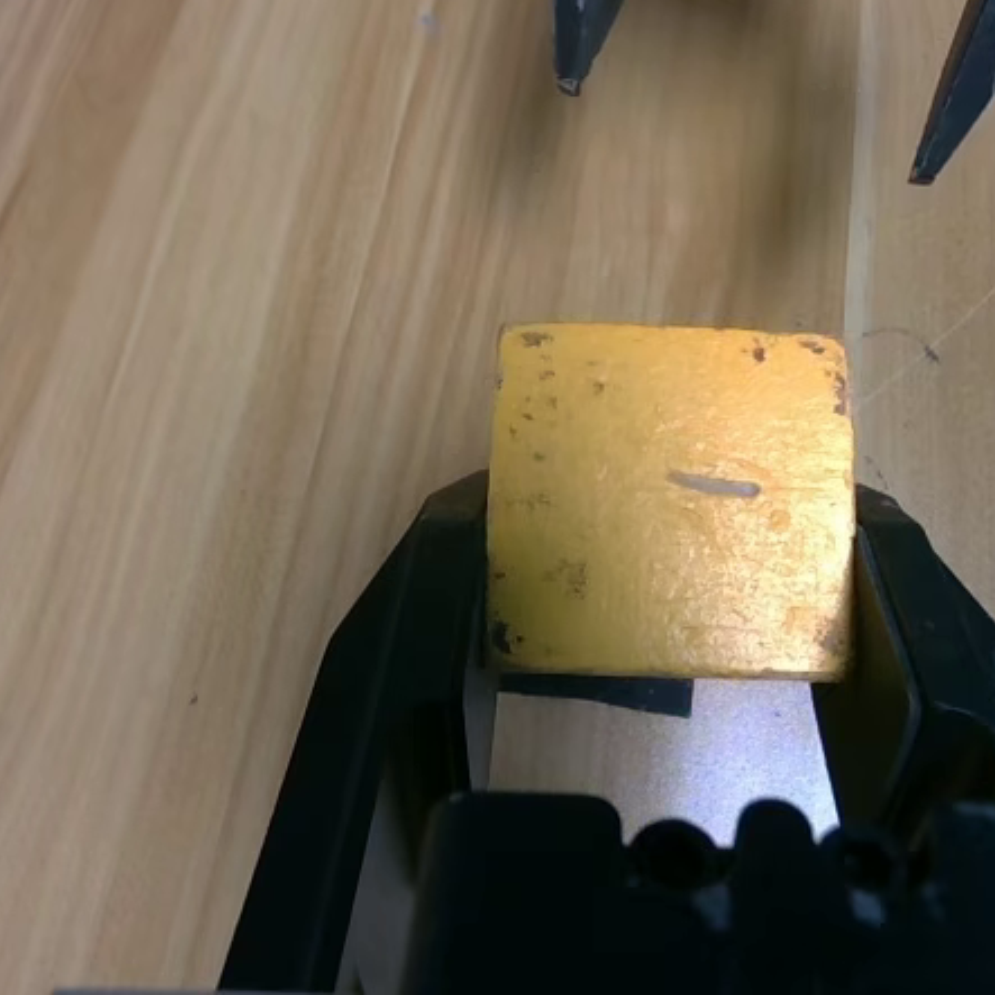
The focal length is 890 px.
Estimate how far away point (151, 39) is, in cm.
28.1
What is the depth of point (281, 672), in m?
0.216
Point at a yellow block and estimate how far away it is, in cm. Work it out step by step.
Pixel: (670, 477)
Edge pixels: (490, 499), (852, 503)
Size in pixels = √((852 − 490)² + (503 − 499)²) = 362 px
True size ≈ 4.1 cm
Distance = focal length × true size / size in pixels = 890 × 4.1 / 362 = 10.1 cm
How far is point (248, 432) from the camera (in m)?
0.237
